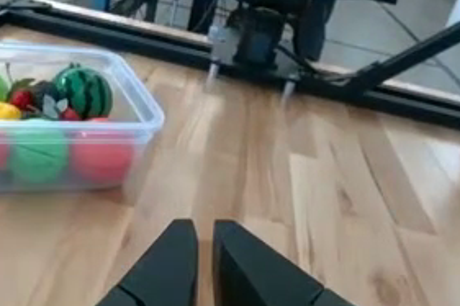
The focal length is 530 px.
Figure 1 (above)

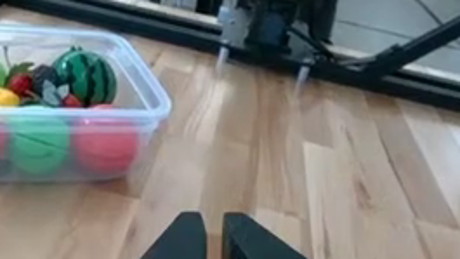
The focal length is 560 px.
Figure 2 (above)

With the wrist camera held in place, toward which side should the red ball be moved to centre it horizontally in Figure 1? right
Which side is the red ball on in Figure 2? left
